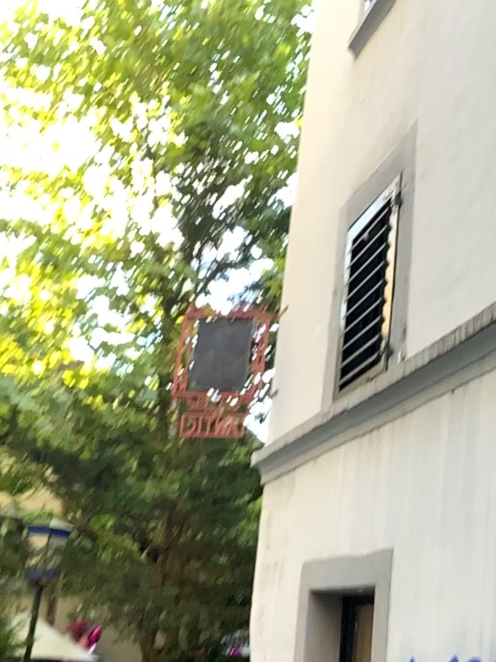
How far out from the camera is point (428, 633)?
3800 mm

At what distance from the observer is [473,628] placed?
3.43m

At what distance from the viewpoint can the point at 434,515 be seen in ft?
12.9

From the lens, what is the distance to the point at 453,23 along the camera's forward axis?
4.73 meters

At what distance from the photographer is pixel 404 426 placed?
4393 millimetres

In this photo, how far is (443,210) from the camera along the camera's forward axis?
4429mm

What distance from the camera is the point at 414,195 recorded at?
4929 millimetres
